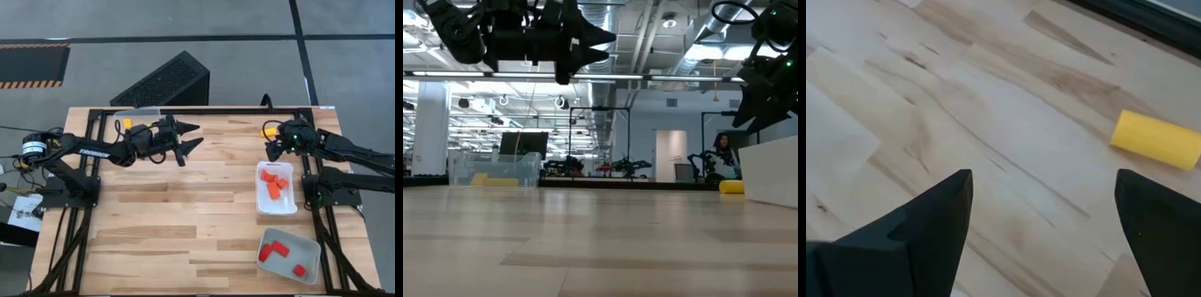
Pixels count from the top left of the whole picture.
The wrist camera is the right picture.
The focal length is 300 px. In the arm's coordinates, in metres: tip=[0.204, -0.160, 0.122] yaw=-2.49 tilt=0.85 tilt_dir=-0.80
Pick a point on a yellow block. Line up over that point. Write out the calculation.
Yellow block: pixel (1157, 139)
Going straight down, the gripper lands at: (1055, 237)
Error right in the image ≈ 0.081 m
Error up in the image ≈ 0.065 m
Image right, in the arm's axes = (cos(yaw), sin(yaw)) = (cos(-2.49), sin(-2.49)) = (-0.795, -0.606)
Image up, in the arm's axes = (-sin(yaw), cos(yaw)) = (0.606, -0.795)
Move = error right × image right + error up × image up = 0.081 × (-0.795, -0.606) + 0.065 × (0.606, -0.795) = (-0.025, -0.101) m
Goal = tip + move = (0.204, -0.160) + (-0.025, -0.101) = (0.179, -0.261) m
Length of the move = √((-0.025)² + (-0.101)²) = 0.104 m
Lined up before moving (within 0.02 m)? 0.104 ≥ 0.02, so no
